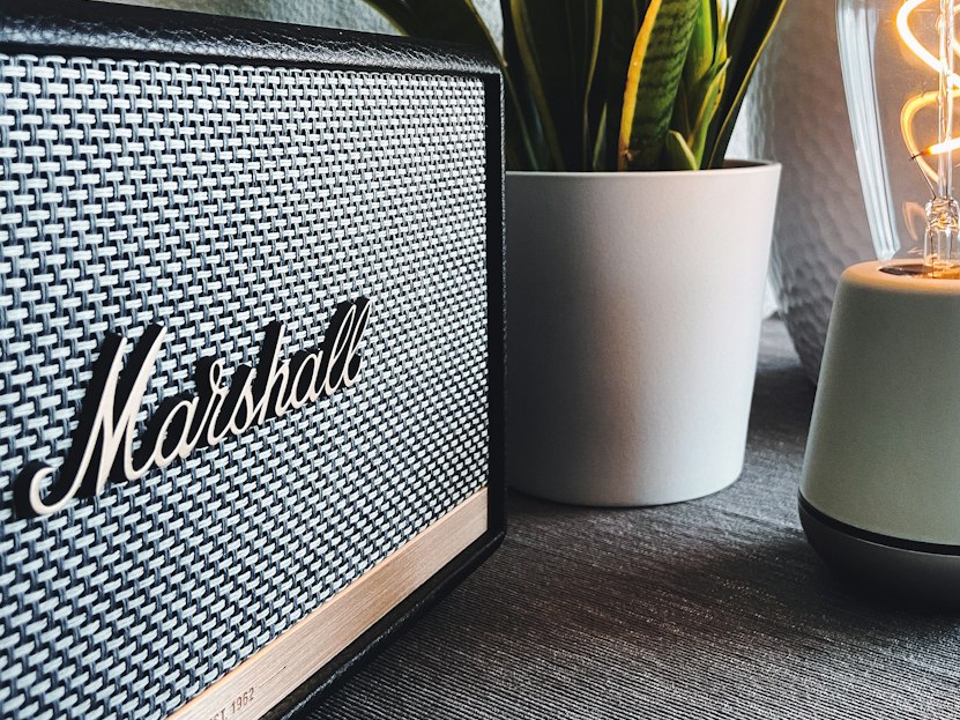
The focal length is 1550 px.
Query: what depth is the spot at column 541, row 213 at
Result: 19.4 inches
Query: What's the depth of the clear glass bulb @ column 950, row 81 in this frame?
Result: 20.0 inches
Query: I want to know how far the marshall logo @ column 187, row 410 is from the camera.
Result: 12.8 inches
Query: I'd like the distance from the camera to the lamp base @ column 947, row 440.
Result: 16.4 inches
Query: Which is nearer to the camera, would you say: the spot at column 75, row 554 or the table lamp @ column 946, row 281?
Result: The spot at column 75, row 554
Query: Say the depth of the spot at column 179, row 272.
Result: 12.8 inches
